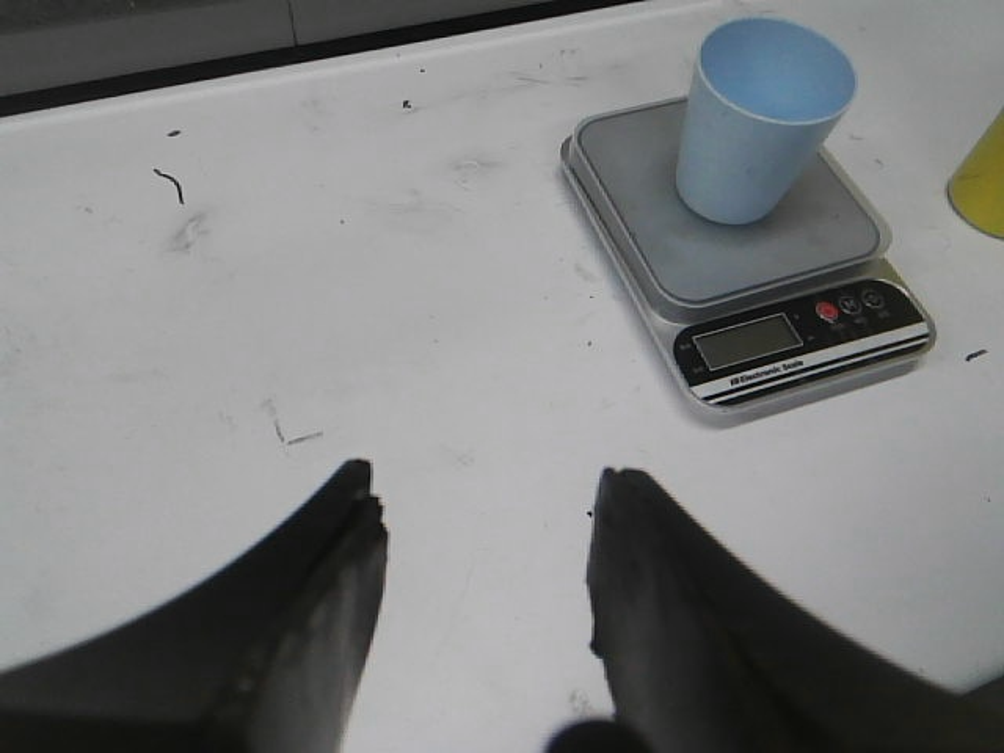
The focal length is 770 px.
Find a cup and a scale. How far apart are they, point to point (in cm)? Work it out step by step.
Cup: pixel (772, 87), depth ≈ 39.6 cm
Scale: pixel (772, 314), depth ≈ 40.7 cm
Offset in the image plane ≈ 11.6 cm
Depth offset = 40.7 − 39.6 = 1.1 cm
Total distance = √(offset in the image plane² + depth offset²) = √(11.6² + 1.1²) = 11.7 cm
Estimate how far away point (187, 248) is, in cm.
43.4
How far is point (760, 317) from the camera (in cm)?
40.5
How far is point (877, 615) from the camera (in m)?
0.346
